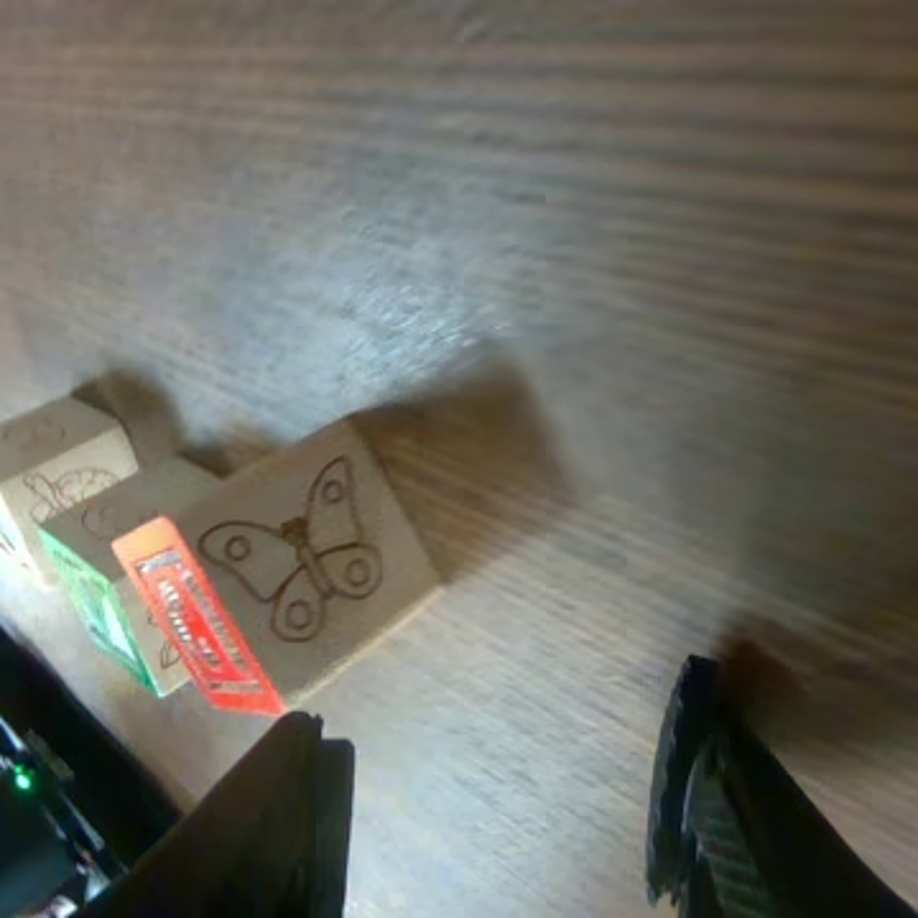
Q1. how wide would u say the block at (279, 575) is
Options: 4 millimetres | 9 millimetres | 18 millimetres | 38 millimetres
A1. 38 millimetres

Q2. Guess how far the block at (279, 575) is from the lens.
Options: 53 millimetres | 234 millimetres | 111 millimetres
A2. 111 millimetres

